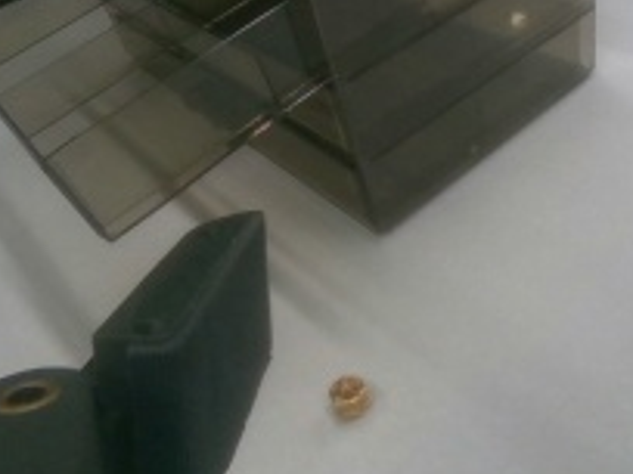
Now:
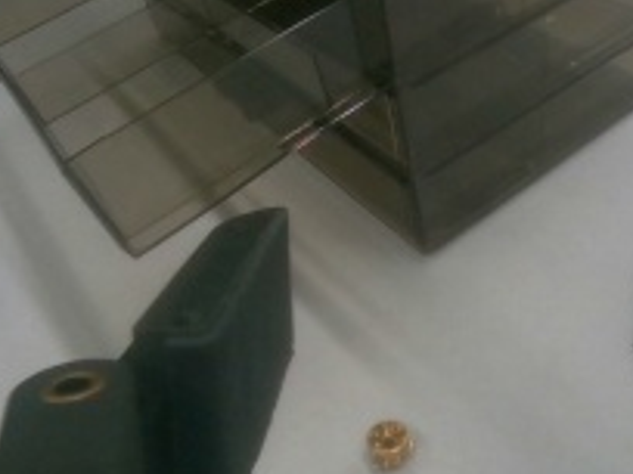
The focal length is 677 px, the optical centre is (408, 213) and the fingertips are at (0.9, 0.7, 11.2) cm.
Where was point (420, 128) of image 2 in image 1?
[361, 118]
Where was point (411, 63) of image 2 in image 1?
[346, 60]
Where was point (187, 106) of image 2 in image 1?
[143, 108]
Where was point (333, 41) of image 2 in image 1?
[275, 45]
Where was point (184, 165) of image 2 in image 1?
[147, 161]
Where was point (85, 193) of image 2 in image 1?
[62, 186]
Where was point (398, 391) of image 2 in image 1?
[358, 352]
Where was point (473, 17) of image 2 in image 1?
[401, 15]
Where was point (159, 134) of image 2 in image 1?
[121, 135]
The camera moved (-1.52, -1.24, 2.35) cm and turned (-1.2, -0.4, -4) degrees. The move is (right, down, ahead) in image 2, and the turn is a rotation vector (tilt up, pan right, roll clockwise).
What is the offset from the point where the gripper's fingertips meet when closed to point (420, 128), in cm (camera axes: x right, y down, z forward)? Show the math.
In image 1: (361, 118)
Lens distortion: small
Without the rotation = (361, 118) rotated by (1.2, 0.4, 4) degrees = (373, 101)
Shift in x = 373 - 420 = -47 px
Pixels from centre = 373 - 408 = -35 px
Depth = (focal length * move right - pixels from centre * move ahead) / shift = (677 * (-1.52) - (-35) * 2.35) / (-47) = (-1029.04 - (-82.25)) / (-47) = -946.79 / (-47) = 20.1 cm
Right of the camera = (x - centre x) * depth / focal length = (420 - 408) * 20.1 / 677 = 0.4 cm
Down from the camera = (y - centre y) * depth / focal length = (128 - 213) * 20.1 / 677 = -2.5 cm
Offset = (right, down, depth) - fingertips = (0.4, -2.5, 20.1) - (0.9, 0.7, 11.2) = (-0.5, -3.2, 8.9) cm
Is that point where the fingertips would close? no
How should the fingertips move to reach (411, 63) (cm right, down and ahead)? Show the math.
In image 1: (346, 60)
Lens distortion: small
Without the rotation = (346, 60) rotated by (1.2, 0.4, 4) degrees = (362, 41)
Shift in x = 362 - 411 = -49 px
Pixels from centre = 362 - 408 = -46 px
Depth = (focal length * move right - pixels from centre * move ahead) / shift = (677 * (-1.52) - (-46) * 2.35) / (-49) = (-1029.04 - (-108.1)) / (-49) = -920.94 / (-49) = 18.8 cm
Right of the camera = (x - centre x) * depth / focal length = (411 - 408) * 18.8 / 677 = 0.1 cm
Down from the camera = (y - centre y) * depth / focal length = (63 - 213) * 18.8 / 677 = -4.2 cm
Offset = (right, down, depth) - fingertips = (0.1, -4.2, 18.8) - (0.9, 0.7, 11.2) = (-0.8, -4.9, 7.6) cm
Is that point where the fingertips would close? no
